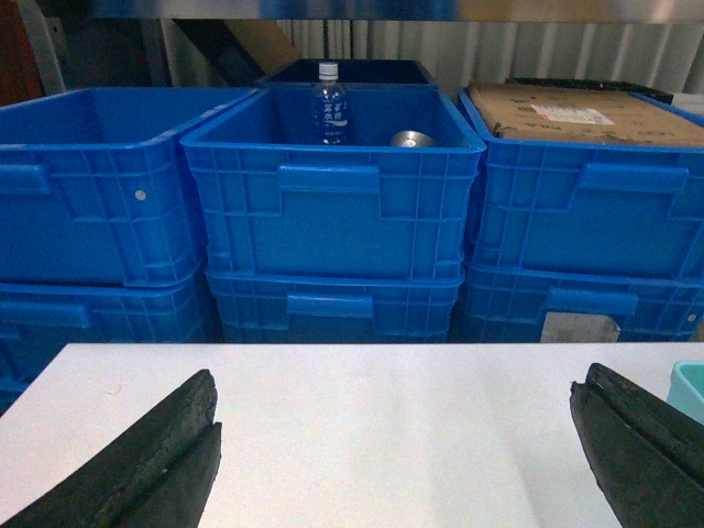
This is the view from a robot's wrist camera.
In the gripper's forward direction, the gap from the tips to the big deep blue bin at (101, 204) measures 346 millimetres.
The arm's lateral step to align the jaws with the big deep blue bin at (101, 204) is 266 millimetres to the left.
